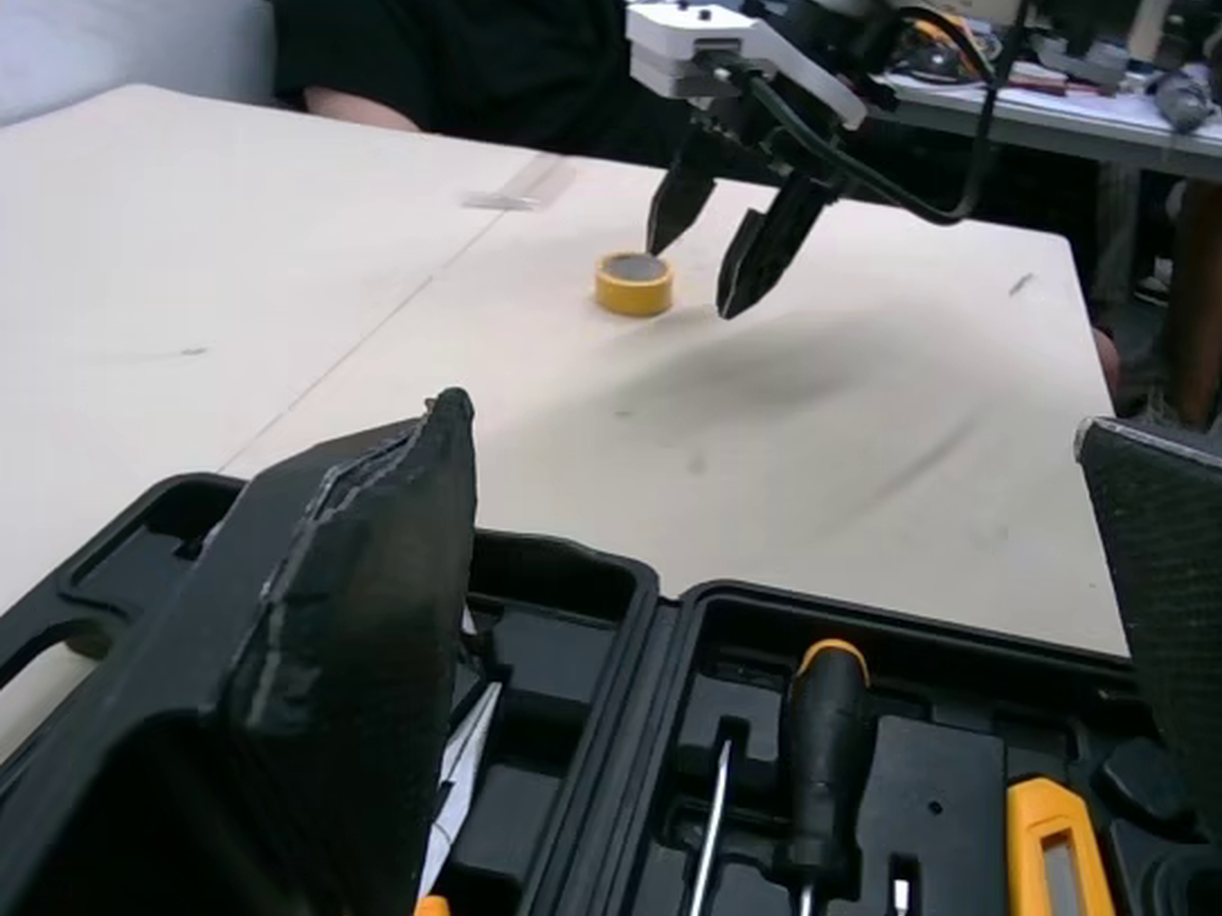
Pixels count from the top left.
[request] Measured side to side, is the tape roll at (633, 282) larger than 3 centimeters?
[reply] Yep.
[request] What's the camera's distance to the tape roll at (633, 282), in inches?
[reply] 19.2 inches.
